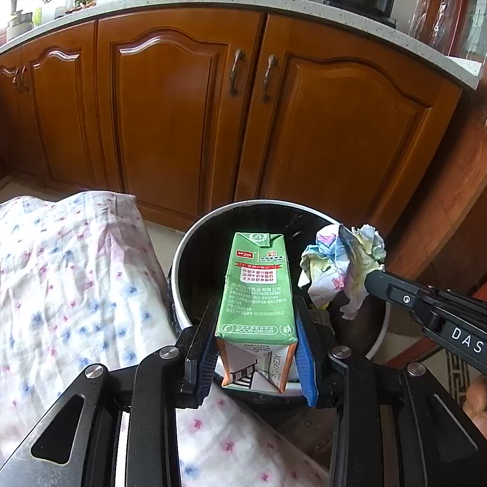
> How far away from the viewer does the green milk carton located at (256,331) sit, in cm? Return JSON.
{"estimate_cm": 9.6}
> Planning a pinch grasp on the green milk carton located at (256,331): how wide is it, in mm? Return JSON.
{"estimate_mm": 31}
